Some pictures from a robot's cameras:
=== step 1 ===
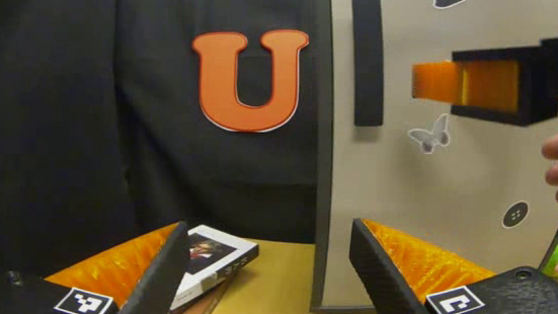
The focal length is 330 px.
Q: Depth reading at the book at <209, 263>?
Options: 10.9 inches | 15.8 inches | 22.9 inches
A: 22.9 inches
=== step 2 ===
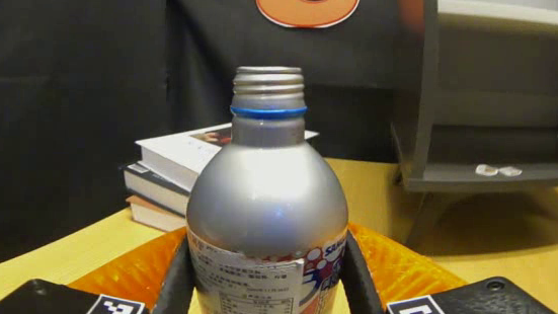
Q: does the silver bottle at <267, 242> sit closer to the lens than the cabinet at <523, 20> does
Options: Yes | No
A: Yes
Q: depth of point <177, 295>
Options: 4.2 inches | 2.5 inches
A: 4.2 inches
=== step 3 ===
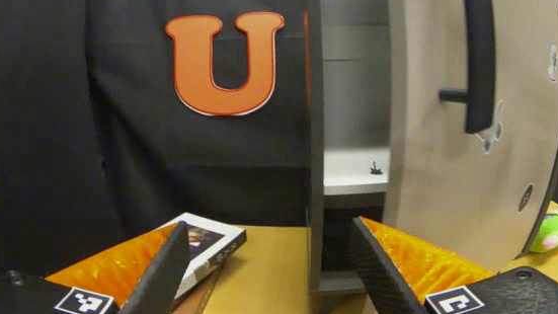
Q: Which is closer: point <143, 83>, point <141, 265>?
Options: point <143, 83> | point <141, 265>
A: point <141, 265>
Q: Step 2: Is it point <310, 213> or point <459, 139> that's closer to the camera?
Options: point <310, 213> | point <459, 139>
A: point <310, 213>
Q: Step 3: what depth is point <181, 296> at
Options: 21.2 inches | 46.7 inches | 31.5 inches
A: 21.2 inches
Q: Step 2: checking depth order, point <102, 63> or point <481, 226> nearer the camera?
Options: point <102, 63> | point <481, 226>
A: point <481, 226>
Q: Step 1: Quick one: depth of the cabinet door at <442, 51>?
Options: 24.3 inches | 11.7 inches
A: 11.7 inches
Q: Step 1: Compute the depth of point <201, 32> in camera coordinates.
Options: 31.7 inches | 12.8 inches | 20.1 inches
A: 31.7 inches
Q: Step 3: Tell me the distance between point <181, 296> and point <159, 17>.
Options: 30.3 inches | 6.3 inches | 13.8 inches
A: 30.3 inches
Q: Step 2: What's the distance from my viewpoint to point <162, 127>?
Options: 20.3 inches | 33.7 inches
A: 33.7 inches
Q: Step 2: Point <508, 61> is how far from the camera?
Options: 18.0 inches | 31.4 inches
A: 18.0 inches
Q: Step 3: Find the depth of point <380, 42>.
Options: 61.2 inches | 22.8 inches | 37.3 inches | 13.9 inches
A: 22.8 inches
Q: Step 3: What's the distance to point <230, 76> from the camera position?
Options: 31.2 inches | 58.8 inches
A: 31.2 inches
